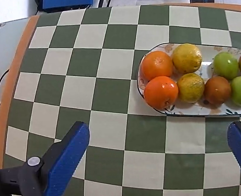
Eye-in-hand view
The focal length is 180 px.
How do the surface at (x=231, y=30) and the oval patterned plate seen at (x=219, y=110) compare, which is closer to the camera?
oval patterned plate seen at (x=219, y=110)
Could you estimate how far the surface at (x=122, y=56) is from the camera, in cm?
42
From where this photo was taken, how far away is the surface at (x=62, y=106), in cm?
41
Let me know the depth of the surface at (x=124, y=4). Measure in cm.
83
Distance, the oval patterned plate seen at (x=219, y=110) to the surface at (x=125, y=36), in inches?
11
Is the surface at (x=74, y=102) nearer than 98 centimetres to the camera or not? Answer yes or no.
yes
